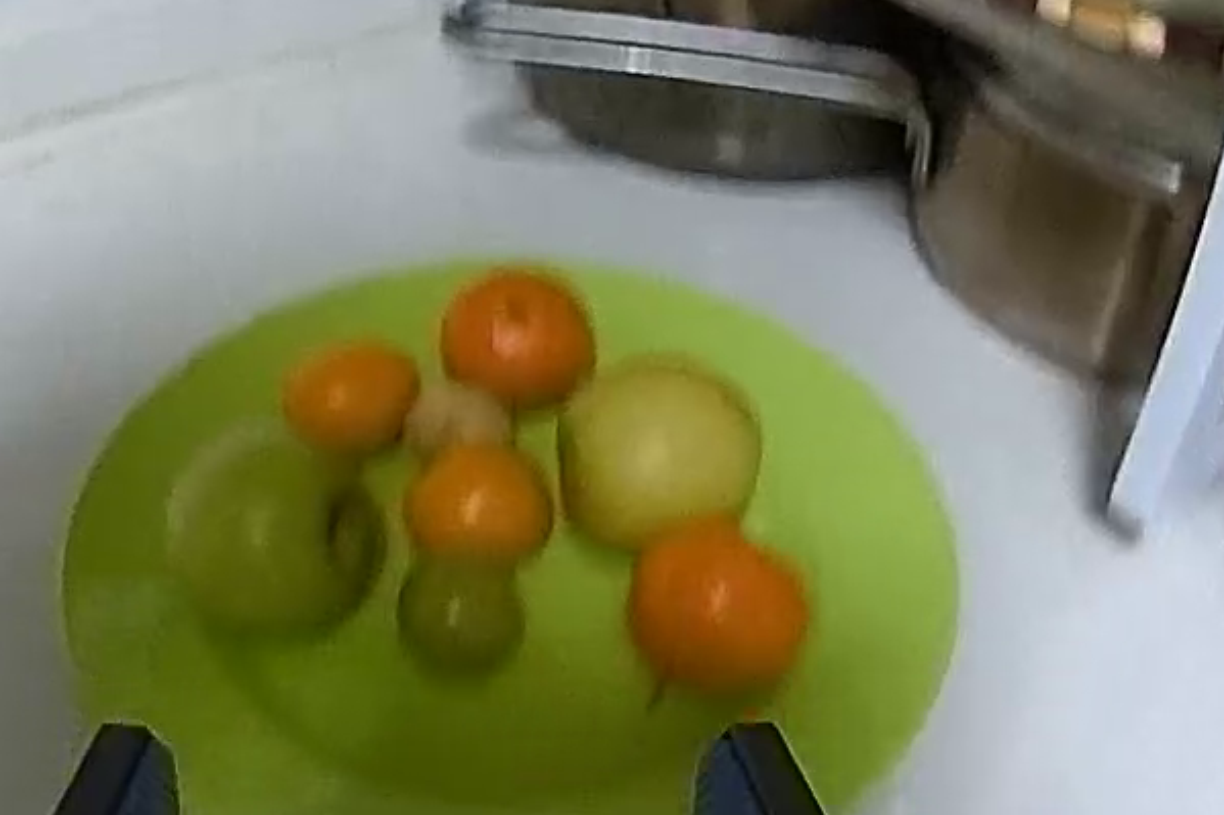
Exceeds 7 centimeters in width: the orange at <718, 615>? Answer yes or no. No.
Depth of the orange at <718, 615> from the viewer, in centimetres? Tell me briefly. Maybe 25.9 centimeters.
